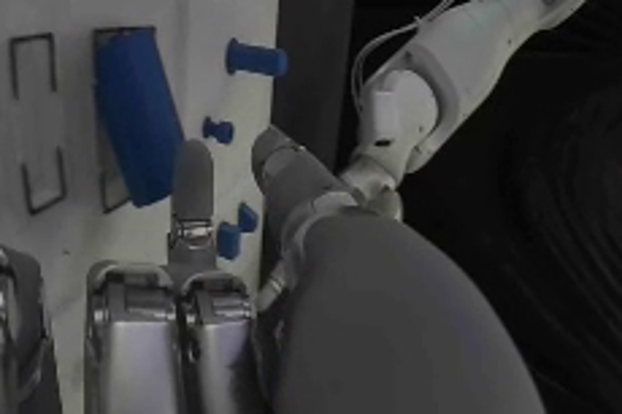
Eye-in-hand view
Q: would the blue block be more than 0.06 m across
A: no
